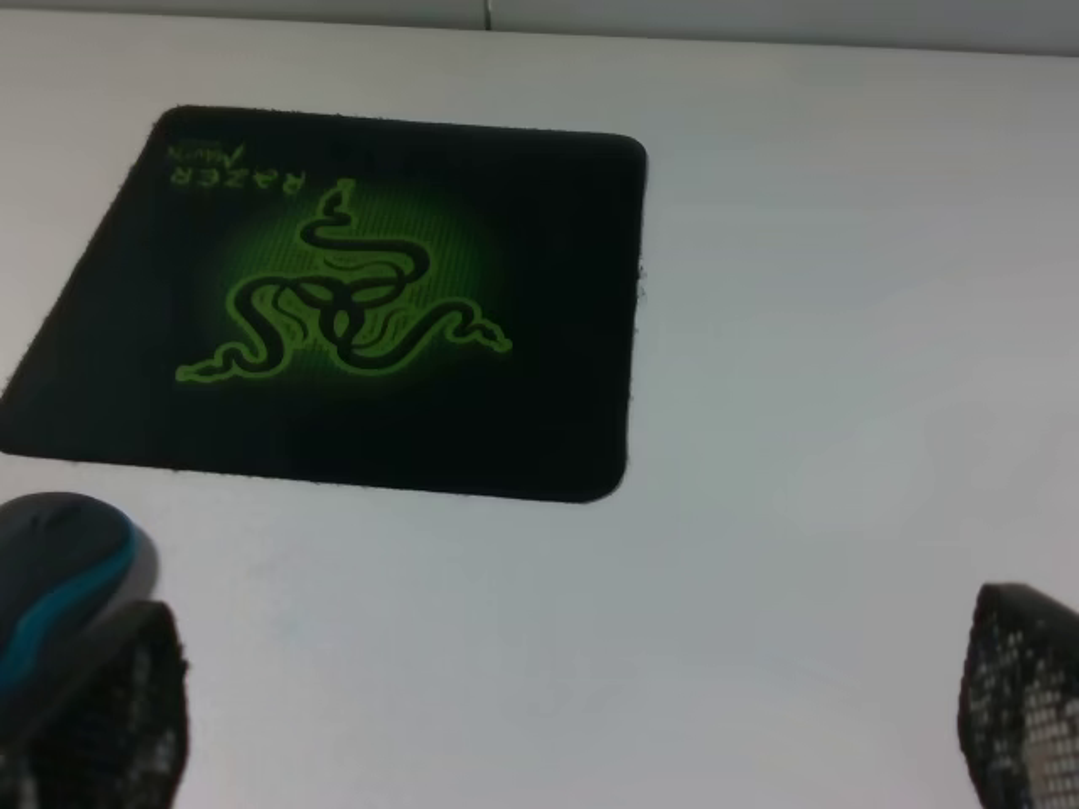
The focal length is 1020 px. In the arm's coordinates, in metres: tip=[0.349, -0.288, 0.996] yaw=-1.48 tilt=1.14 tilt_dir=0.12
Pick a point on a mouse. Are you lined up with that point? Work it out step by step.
Mouse: at (59, 565)
Going straight down, the gripper lands: below the picture
Offset right in the picture ≈ -0.182 m
Offset up in the picture ≈ 0.154 m
Picture right, in the arm's axes = (cos(yaw), sin(yaw)) = (cos(-1.48), sin(-1.48)) = (0.091, -0.996)
Picture up, in the arm's axes = (-sin(yaw), cos(yaw)) = (0.996, 0.091)
Move = offset right × picture right + offset up × picture up = -0.182 × (0.091, -0.996) + 0.154 × (0.996, 0.091) = (0.137, 0.195) m
New position = tip + move = (0.349, -0.288) + (0.137, 0.195) = (0.486, -0.093) m
Distance to move = √(0.137² + 0.195²) = 0.238 m
Lined up (within 0.02 m)? 0.238 ≥ 0.02, so no
